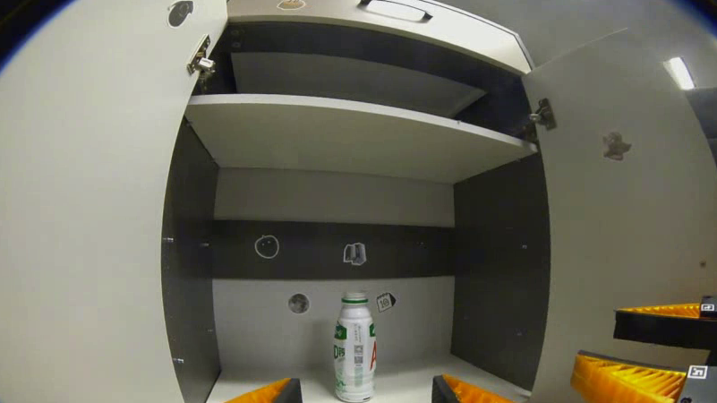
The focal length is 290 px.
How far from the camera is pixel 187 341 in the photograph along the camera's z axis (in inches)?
10.66

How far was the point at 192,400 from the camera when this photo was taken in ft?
0.73

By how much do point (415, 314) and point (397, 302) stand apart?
54 millimetres

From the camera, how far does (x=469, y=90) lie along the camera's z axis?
49.7 cm

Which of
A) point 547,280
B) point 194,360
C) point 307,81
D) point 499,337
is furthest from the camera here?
point 307,81

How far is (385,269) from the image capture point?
0.53 m

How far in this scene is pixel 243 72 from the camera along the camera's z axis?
0.44 m

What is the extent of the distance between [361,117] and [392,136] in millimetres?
69

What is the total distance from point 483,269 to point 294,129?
42.4cm

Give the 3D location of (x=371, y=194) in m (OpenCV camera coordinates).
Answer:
(0.026, -0.015, 0.562)

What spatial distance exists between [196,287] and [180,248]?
9.2 centimetres

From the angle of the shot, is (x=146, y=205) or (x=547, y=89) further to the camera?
(x=547, y=89)

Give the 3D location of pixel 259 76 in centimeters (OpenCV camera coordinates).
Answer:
(-18.0, -26.7, 46.1)

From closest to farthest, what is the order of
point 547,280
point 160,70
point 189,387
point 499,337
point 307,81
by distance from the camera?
point 160,70
point 189,387
point 547,280
point 499,337
point 307,81

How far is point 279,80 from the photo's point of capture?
48.1cm

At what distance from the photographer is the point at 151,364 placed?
6.04 inches

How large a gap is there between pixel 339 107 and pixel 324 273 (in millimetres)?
332

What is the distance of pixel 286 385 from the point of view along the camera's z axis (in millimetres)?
122

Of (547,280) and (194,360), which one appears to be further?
(547,280)

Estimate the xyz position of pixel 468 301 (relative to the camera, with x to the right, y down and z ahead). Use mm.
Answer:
(225, 223, 515)

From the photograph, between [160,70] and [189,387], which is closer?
[160,70]

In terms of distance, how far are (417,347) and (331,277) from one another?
0.26 m

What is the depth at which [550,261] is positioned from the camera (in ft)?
1.10
